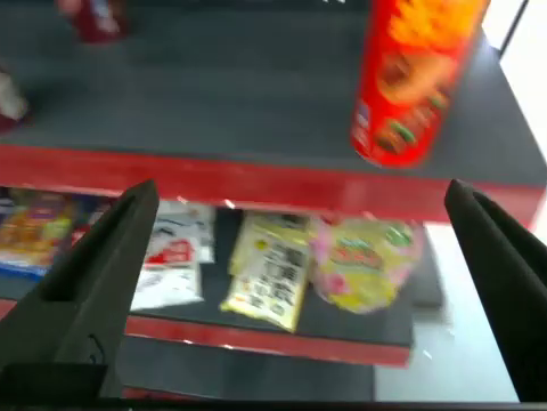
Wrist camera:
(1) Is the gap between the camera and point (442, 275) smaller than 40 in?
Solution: nope
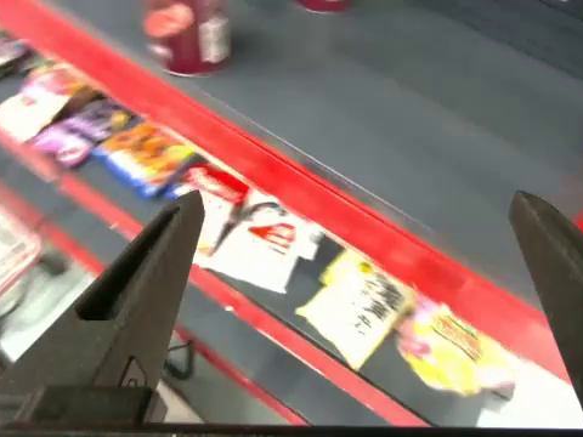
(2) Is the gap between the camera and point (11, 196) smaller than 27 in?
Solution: nope
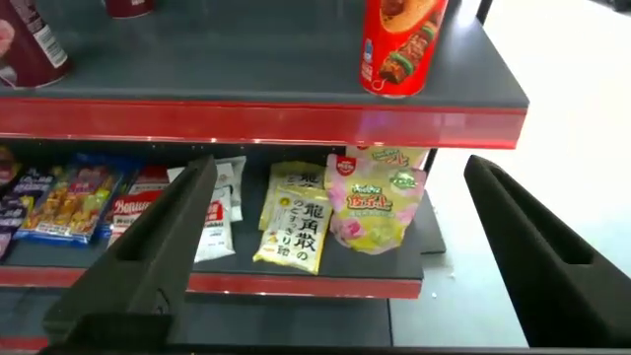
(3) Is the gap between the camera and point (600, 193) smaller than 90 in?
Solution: yep
